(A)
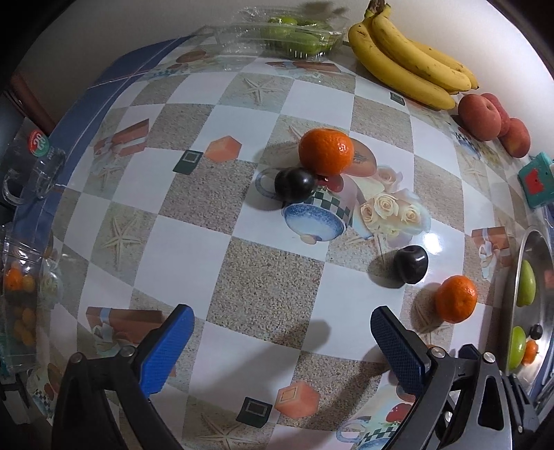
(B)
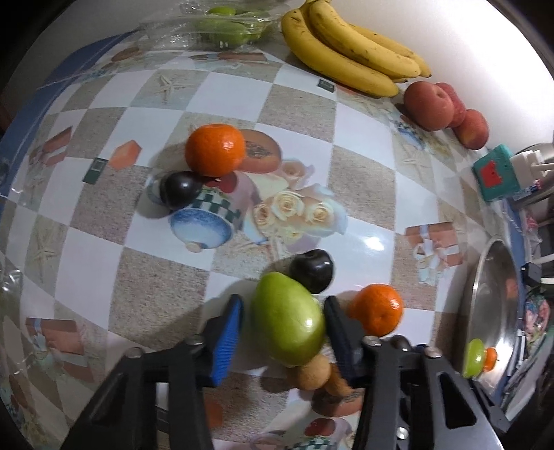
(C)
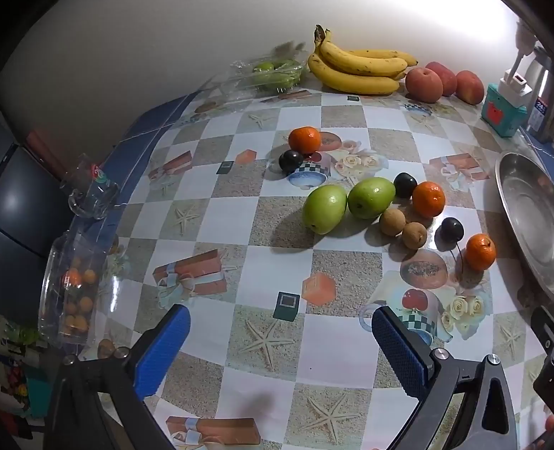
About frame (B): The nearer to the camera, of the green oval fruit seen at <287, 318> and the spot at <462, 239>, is the green oval fruit seen at <287, 318>.
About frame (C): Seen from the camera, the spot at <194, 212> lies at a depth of 26.6 cm.
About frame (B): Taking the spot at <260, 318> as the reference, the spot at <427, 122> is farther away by 9.3 cm.
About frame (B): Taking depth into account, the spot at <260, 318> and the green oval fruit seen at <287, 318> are 1.5 cm apart.
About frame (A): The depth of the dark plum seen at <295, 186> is 13.1 cm.
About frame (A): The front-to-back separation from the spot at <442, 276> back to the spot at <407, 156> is 2.4 cm.
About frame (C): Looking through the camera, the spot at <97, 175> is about 28.9 cm away.
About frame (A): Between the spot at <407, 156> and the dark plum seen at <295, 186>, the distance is 12.3 cm.
